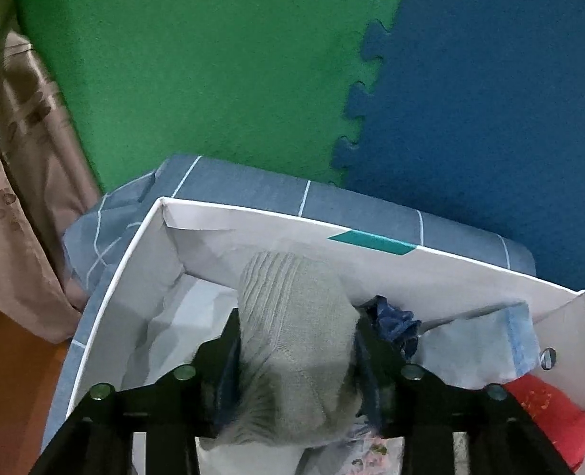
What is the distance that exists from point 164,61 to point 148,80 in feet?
0.143

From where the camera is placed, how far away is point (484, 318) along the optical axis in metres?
0.161

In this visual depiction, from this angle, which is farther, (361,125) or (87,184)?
(87,184)

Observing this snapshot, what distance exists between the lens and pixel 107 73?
13.01 inches

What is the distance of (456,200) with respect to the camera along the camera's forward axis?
34.0 cm

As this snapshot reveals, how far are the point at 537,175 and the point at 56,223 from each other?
0.791 metres

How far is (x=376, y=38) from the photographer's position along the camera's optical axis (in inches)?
8.94

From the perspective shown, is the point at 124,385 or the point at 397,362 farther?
the point at 124,385

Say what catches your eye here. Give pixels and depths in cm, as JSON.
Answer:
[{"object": "white shoebox", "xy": [150, 252], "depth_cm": 13.2}, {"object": "grey underwear", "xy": [293, 338], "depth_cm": 10.2}]

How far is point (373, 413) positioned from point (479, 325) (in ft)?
0.440

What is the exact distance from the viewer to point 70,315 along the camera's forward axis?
476 mm

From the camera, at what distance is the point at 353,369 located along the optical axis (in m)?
0.103

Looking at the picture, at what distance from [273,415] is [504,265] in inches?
12.53

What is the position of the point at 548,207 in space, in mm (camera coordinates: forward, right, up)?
(277, 336, 42)

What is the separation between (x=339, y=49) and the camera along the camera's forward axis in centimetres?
25.0

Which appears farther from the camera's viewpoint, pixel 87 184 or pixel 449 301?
pixel 87 184

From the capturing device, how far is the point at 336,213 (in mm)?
287

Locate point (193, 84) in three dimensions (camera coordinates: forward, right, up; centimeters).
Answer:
(32.4, -12.7, 19.6)
